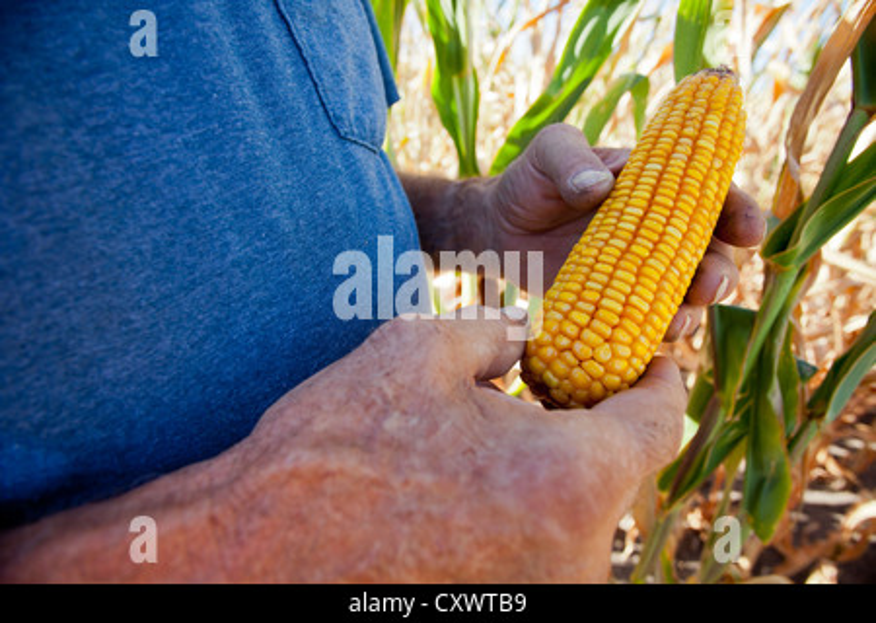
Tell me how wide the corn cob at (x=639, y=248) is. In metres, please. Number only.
0.052

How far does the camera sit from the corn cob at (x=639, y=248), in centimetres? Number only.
29.3

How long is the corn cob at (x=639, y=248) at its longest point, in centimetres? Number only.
17.5

